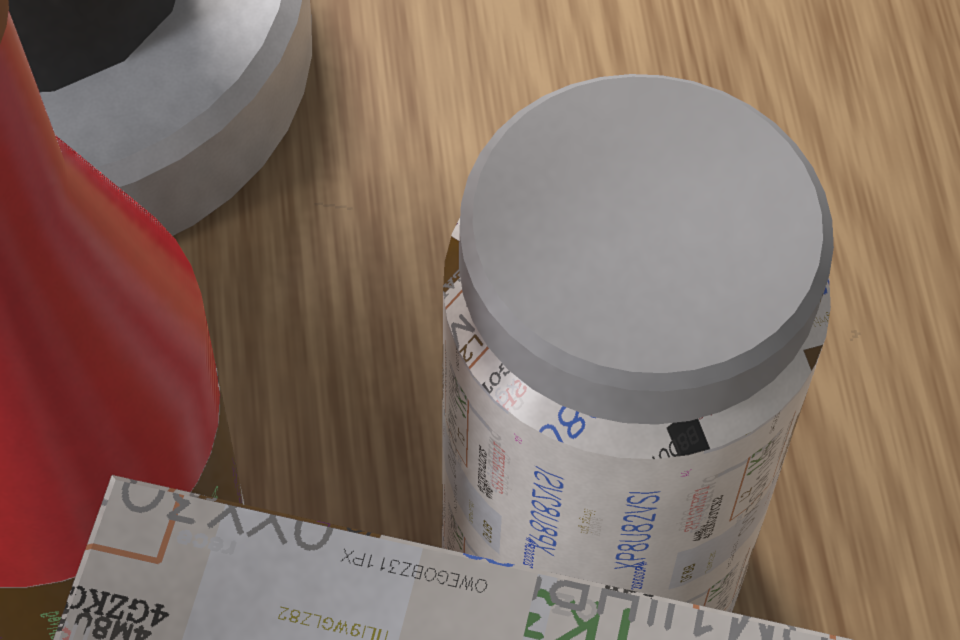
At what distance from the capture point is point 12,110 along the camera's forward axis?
241 mm

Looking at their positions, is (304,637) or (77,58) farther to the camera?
(77,58)

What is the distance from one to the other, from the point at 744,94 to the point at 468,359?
0.192 meters

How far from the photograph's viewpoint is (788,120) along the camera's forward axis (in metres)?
0.490

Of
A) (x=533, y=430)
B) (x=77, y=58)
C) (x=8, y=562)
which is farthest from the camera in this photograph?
(x=77, y=58)

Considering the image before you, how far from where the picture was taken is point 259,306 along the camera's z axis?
0.462 meters

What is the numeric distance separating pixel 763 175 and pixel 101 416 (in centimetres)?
11.1

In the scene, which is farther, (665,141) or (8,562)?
(665,141)

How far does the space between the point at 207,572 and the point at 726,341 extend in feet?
0.354

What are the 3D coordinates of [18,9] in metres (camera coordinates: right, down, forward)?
(-0.096, -0.065, 0.422)

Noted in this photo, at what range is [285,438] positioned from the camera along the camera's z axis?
17.54 inches

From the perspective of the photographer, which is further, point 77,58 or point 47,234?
point 77,58

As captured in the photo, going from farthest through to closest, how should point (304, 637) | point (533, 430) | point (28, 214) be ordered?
point (533, 430) → point (28, 214) → point (304, 637)

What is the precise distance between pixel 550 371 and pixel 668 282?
0.075 feet

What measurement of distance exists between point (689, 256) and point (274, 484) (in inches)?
6.14

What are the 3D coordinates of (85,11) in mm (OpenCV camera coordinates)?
(-84, -66, 432)

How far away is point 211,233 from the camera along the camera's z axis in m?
0.471

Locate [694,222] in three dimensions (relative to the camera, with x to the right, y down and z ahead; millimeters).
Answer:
(33, -15, 315)

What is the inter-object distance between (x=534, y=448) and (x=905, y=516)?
14.3 cm

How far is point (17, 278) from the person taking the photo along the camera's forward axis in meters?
0.260

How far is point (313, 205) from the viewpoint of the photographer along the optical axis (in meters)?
0.476

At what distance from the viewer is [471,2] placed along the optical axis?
50.6 cm

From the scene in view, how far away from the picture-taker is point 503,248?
0.312 meters
